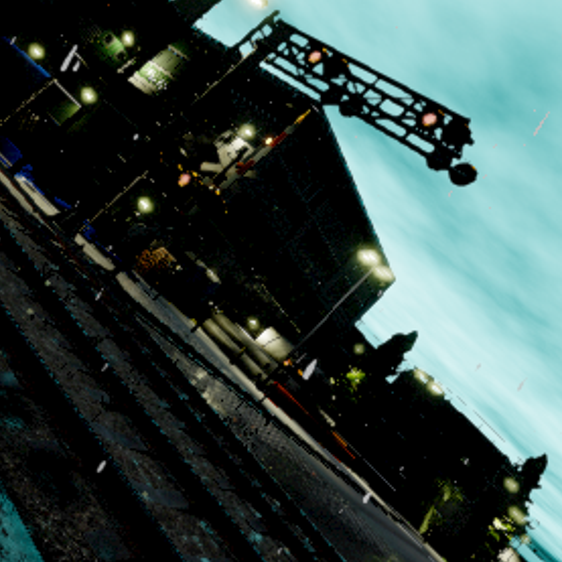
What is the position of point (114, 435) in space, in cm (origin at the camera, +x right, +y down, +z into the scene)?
(-169, 155, 712)

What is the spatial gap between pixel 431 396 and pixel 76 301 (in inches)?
2583

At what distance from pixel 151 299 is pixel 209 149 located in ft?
45.4

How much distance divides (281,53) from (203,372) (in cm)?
1069

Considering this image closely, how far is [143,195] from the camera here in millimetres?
35545

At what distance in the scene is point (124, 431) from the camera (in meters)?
7.55

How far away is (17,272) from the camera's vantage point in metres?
9.46

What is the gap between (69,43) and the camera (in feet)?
142

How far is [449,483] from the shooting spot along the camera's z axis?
69506mm

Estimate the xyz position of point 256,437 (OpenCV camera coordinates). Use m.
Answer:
(-0.61, 4.36, 19.32)

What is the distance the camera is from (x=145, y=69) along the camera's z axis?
1870 inches

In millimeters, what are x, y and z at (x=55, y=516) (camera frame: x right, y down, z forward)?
(-1456, 1514, 4604)

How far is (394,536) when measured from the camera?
115ft

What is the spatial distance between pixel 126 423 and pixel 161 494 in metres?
1.35

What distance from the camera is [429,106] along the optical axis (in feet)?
48.4

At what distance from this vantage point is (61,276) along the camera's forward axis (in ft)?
42.0

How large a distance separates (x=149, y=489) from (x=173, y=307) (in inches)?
1263

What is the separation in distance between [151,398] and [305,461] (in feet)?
57.6
